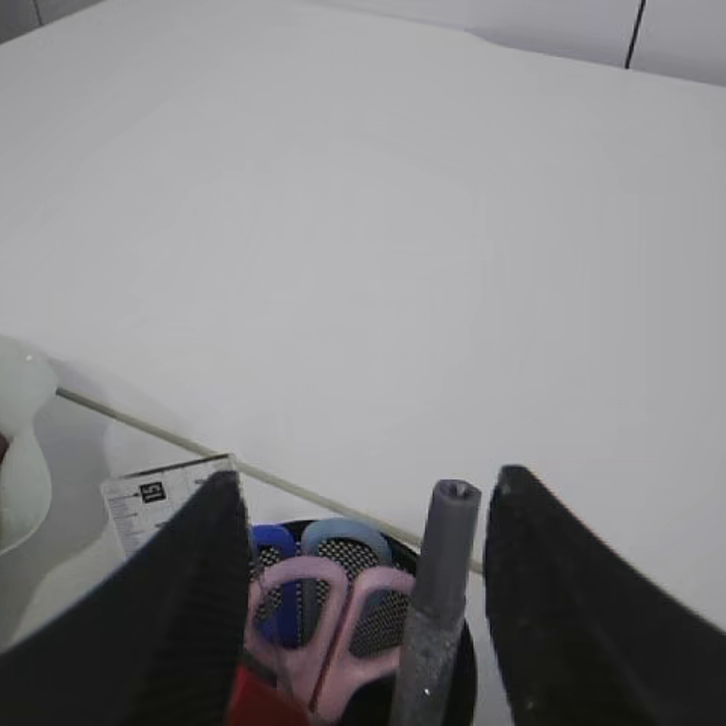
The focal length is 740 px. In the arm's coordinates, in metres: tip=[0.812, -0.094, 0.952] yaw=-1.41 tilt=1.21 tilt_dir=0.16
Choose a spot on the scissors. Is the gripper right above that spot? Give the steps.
Scissors: at (322, 673)
Where the gripper would land: (358, 714)
Gap right in the picture ≈ -0.009 m
Gap up in the picture ≈ 0.009 m
Picture right, in the arm's axes = (cos(yaw), sin(yaw)) = (cos(-1.41), sin(-1.41)) = (0.160, -0.987)
Picture up, in the arm's axes = (-sin(yaw), cos(yaw)) = (0.987, 0.160)
Move = gap right × picture right + gap up × picture up = -0.009 × (0.160, -0.987) + 0.009 × (0.987, 0.160) = (0.007, 0.010) m
Goal = tip + move = (0.812, -0.094) + (0.007, 0.010) = (0.819, -0.084) m
Distance to move = √(0.007² + 0.010²) = 0.012 m
Lined up (within 0.02 m)? 0.012 < 0.02, so yes
